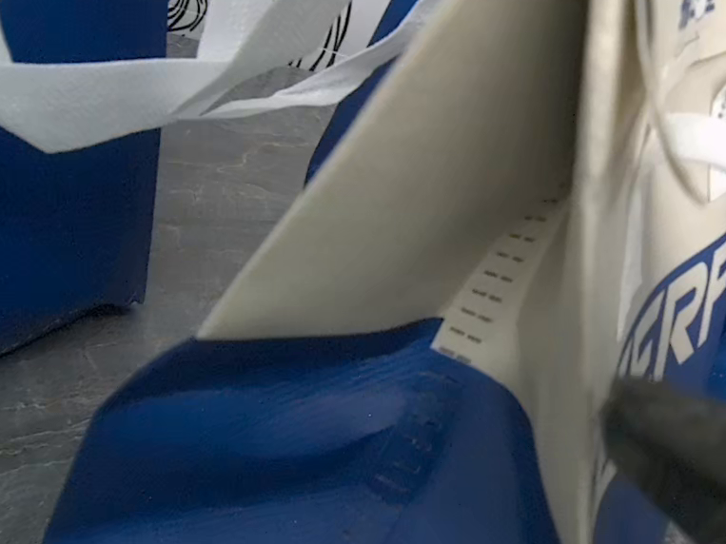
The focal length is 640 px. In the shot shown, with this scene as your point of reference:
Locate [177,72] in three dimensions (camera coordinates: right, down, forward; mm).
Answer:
(-43, -47, 181)

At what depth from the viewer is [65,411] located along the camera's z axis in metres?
0.317

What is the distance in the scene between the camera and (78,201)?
282 mm

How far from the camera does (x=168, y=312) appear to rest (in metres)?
0.365

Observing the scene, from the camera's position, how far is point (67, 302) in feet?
1.008

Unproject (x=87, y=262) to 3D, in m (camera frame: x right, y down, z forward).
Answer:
(-0.102, -0.004, 0.303)

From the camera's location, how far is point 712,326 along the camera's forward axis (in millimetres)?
115

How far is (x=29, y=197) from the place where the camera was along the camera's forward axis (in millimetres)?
263

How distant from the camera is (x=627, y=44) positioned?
2.70 inches

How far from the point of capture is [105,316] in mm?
357

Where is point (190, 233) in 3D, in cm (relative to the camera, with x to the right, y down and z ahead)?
(-8.9, -2.1, 41.1)

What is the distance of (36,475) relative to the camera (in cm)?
29.5

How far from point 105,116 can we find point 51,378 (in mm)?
181
